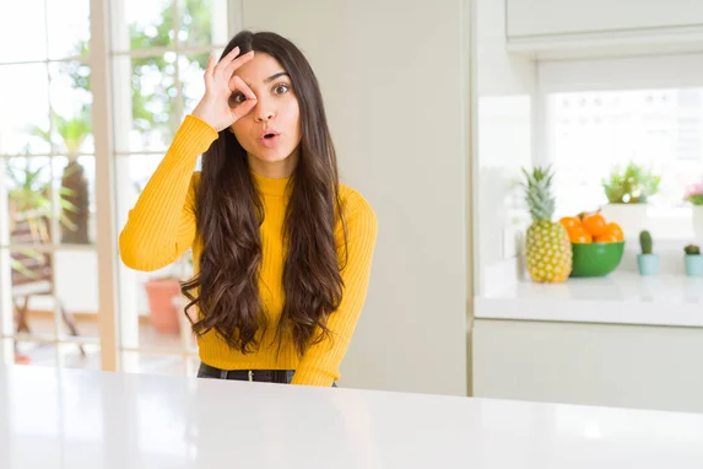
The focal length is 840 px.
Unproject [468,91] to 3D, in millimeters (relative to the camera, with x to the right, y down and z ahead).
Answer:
(322, -394, 2318)

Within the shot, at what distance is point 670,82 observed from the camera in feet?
9.51

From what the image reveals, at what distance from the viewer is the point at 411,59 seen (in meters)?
2.33

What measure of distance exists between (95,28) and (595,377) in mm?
1944

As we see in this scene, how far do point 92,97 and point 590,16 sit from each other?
1.63 metres

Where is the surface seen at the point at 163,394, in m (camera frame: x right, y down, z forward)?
(-0.24, 0.20, 1.07)

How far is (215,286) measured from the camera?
1609mm

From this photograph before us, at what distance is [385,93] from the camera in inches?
93.4

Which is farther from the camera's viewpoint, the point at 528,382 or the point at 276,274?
the point at 528,382

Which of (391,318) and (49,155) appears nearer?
(391,318)

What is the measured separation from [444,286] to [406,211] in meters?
0.24

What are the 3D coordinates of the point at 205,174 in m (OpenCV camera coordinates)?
(-0.30, -0.12, 1.72)

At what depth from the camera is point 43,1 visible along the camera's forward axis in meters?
3.11

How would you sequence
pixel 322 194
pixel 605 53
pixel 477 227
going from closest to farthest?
pixel 322 194 < pixel 477 227 < pixel 605 53

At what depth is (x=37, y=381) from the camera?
1.19 metres

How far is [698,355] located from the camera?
2177mm

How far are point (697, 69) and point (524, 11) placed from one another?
776 millimetres

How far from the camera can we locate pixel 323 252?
1619 millimetres

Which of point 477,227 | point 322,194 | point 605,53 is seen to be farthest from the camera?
point 605,53

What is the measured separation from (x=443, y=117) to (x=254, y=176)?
2.51 feet

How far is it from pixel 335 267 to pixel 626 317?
994 millimetres

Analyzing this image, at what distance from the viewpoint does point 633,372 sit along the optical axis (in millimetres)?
2240

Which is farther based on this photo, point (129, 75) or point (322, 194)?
point (129, 75)
